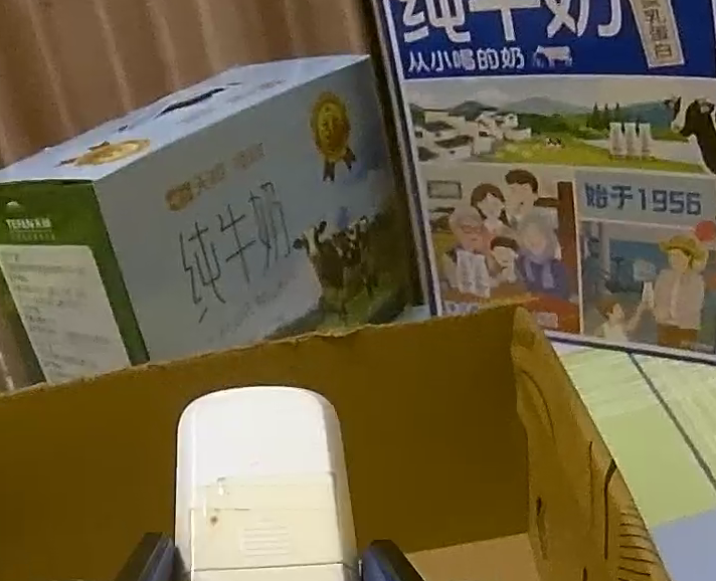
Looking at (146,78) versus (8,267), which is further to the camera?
(146,78)

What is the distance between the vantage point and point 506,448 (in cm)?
32.6

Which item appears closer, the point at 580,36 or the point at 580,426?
the point at 580,426

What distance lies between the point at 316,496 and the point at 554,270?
376 mm

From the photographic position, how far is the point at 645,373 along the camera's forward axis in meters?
0.462

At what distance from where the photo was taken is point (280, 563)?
0.133 meters

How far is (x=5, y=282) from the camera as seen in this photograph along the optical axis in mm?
406

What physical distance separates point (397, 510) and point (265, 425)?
0.656 feet

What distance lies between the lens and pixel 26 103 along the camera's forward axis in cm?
124.6

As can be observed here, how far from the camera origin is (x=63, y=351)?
15.85 inches

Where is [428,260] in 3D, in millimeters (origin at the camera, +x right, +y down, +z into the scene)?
(51, -22, 540)

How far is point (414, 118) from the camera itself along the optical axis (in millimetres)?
493

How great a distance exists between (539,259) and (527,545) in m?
0.209

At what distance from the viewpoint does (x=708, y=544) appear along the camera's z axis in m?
0.324

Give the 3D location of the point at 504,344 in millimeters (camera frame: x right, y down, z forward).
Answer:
(60, 21, 304)

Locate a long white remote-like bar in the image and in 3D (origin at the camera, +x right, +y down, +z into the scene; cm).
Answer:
(261,565), at (-1.7, 5.1, 13.2)

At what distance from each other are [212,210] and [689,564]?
302 millimetres

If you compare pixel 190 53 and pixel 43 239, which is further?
pixel 190 53
